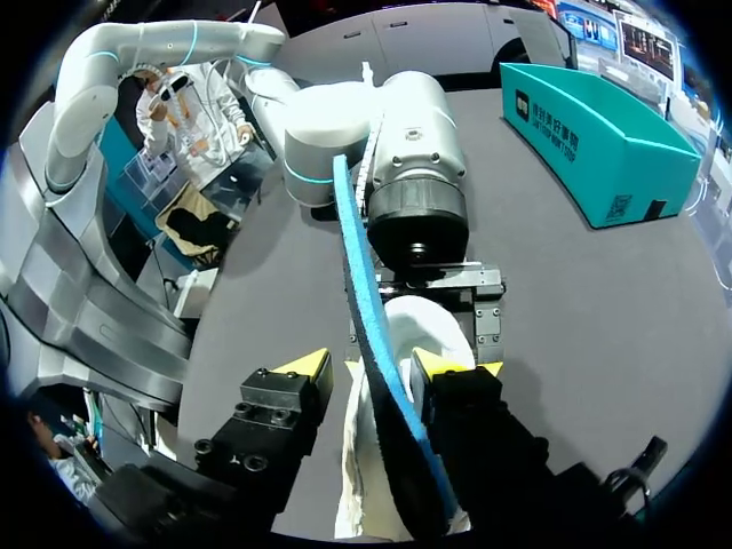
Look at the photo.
how far between pixel (291, 336) and pixel (215, 400)
a. 10 centimetres
b. 5 centimetres
c. 7 centimetres
d. 15 centimetres
d

Now find how far pixel (536, 398) is from pixel (299, 261).
a. 18 centimetres
b. 34 centimetres
b

What is the depth separation between pixel (307, 246) and pixel (191, 112), the farther of the two?
a. 20 centimetres
b. 39 centimetres
b

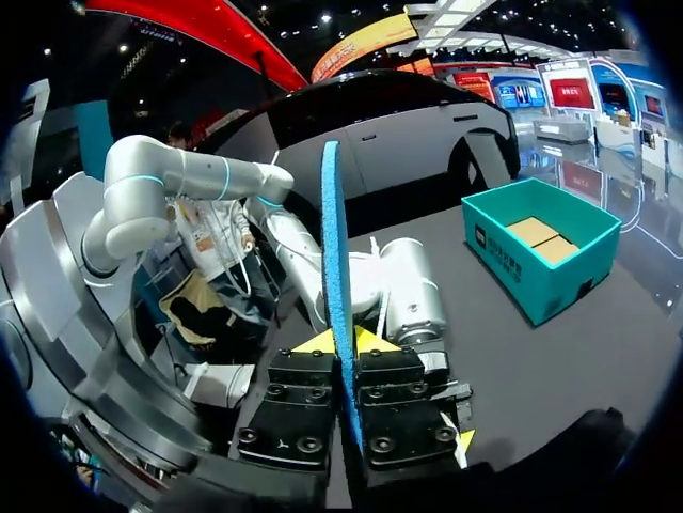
how far between pixel (439, 397) and pixel (466, 80)
a. 1543 centimetres
b. 704 centimetres
b

Now find how far pixel (464, 338) is from pixel (312, 255).
a. 35 centimetres
b. 22 centimetres
a

What is the depth separation between pixel (439, 397) and pixel (466, 80), the farther of the two?
a. 812 centimetres
b. 405 centimetres
c. 202 centimetres
d. 1628 centimetres
b

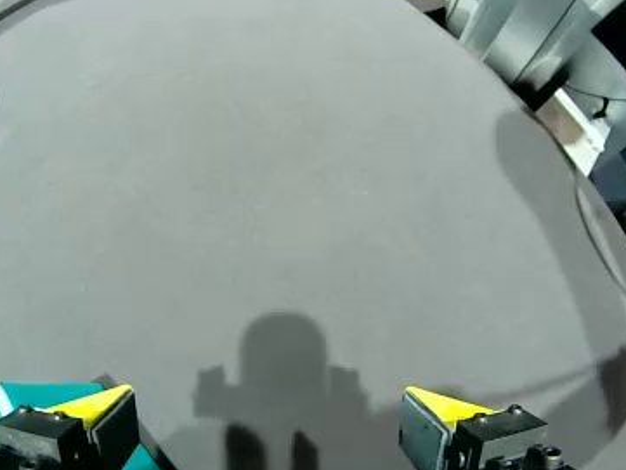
how far between pixel (498, 274) and pixel (425, 264)
a. 9 centimetres
b. 16 centimetres
a

Now find how far pixel (529, 132) is from pixel (484, 80).
a. 5 centimetres
b. 18 centimetres
c. 10 centimetres
c

What is the depth separation between pixel (425, 264) and pixel (417, 6), the farther of the two?
a. 54 centimetres
b. 34 centimetres
c. 22 centimetres
a

